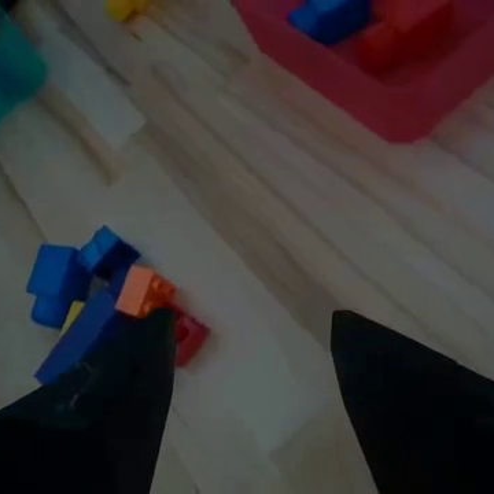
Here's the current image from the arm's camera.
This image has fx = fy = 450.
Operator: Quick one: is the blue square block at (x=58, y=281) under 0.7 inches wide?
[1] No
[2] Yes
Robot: [1] No
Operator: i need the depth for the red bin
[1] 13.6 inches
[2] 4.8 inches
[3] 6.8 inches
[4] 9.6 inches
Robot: [4] 9.6 inches
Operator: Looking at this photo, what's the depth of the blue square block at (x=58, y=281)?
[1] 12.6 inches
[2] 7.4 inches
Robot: [1] 12.6 inches
